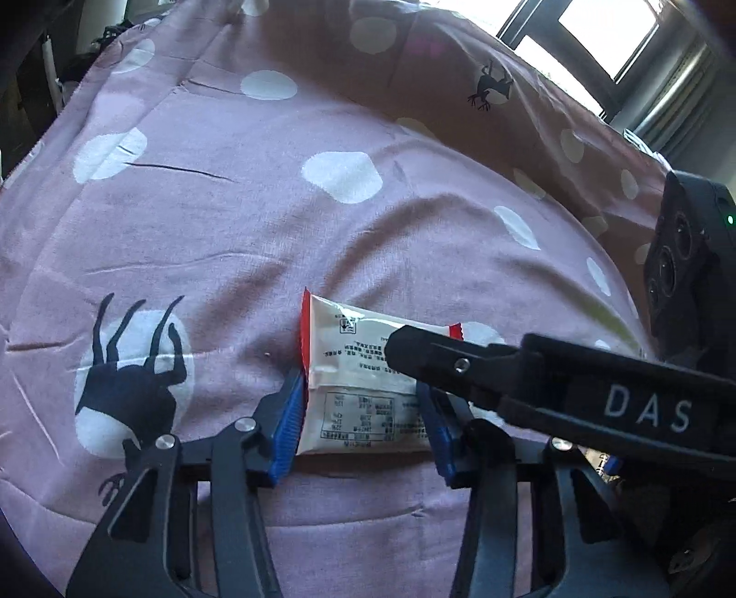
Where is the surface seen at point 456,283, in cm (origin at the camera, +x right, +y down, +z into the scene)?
(6.0, -1.2, 18.6)

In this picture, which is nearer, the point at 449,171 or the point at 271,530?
the point at 271,530

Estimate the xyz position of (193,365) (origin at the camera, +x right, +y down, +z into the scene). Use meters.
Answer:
(-0.072, 0.026, 0.098)

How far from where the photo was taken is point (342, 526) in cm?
9.0

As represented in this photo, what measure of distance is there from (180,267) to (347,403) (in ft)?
0.336

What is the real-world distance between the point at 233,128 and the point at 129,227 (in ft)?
0.415

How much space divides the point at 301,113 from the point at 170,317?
234 millimetres

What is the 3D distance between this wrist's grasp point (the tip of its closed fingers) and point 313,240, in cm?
7.8

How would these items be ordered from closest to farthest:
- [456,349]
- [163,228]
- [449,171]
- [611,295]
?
[456,349] < [163,228] < [449,171] < [611,295]

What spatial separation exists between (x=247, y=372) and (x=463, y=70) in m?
0.454

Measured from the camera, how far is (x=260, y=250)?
13.7 cm

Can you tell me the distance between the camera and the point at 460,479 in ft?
0.211

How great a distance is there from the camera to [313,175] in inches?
7.27

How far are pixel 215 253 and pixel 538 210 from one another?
0.396 meters

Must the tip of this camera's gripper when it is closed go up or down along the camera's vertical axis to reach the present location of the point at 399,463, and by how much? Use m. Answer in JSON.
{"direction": "down", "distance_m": 0.039}

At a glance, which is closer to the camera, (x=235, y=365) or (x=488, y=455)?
(x=488, y=455)

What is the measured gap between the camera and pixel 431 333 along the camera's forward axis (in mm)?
101

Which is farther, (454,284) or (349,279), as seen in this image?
(454,284)

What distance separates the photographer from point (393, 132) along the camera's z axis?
0.278 metres

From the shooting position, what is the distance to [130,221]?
0.114m

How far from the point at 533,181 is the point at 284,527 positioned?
1.693 ft

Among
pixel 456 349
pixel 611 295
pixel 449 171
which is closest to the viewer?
pixel 456 349

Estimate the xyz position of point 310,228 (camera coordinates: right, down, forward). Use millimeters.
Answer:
(-33, -42, 157)

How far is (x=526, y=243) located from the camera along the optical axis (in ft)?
0.825

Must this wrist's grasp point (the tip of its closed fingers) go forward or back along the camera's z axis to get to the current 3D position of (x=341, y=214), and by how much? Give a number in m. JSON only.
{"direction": "forward", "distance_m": 0.042}

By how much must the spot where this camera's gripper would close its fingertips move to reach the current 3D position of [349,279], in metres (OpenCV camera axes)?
(-0.010, -0.046, 0.021)

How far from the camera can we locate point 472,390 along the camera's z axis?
0.077m
